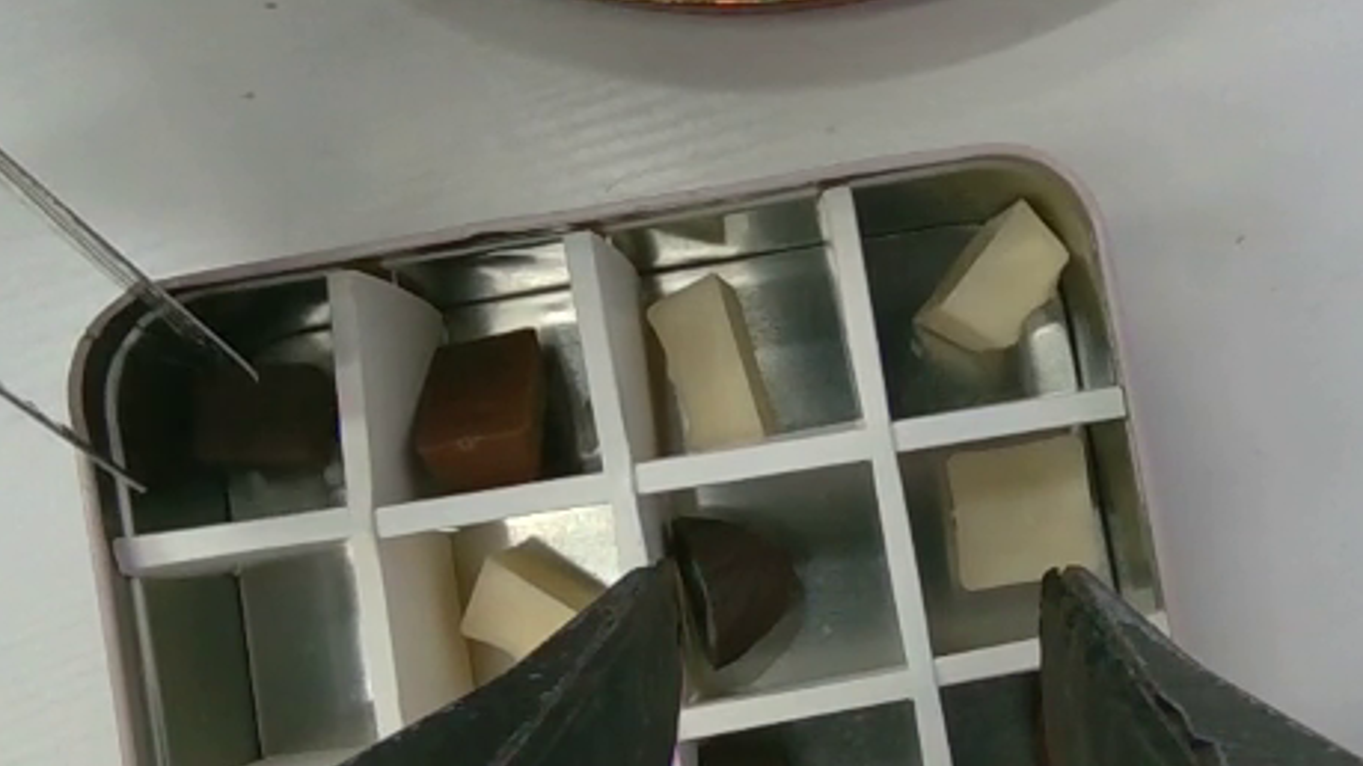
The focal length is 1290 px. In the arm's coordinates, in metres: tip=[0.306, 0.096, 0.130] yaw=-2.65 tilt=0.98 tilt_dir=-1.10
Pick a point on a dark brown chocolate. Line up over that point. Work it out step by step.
Dark brown chocolate: at (479, 414)
Going straight down, the gripper lands at: (843, 581)
Offset right in the picture: about -0.068 m
Offset up in the picture: about 0.031 m
Picture right, in the arm's axes = (cos(yaw), sin(yaw)) = (cos(-2.65), sin(-2.65)) = (-0.882, -0.472)
Picture up, in the arm's axes = (-sin(yaw), cos(yaw)) = (0.472, -0.882)
Move = offset right * picture right + offset up * picture up = -0.068 * (-0.882, -0.472) + 0.031 * (0.472, -0.882) = (0.075, 0.005) m
Target = tip + move = (0.306, 0.096) + (0.075, 0.005) = (0.381, 0.101) m
Distance to move = sqrt(0.075^2 + 0.005^2) = 0.075 m
Lined up already (within 0.02 m)? 0.075 >= 0.02, so no
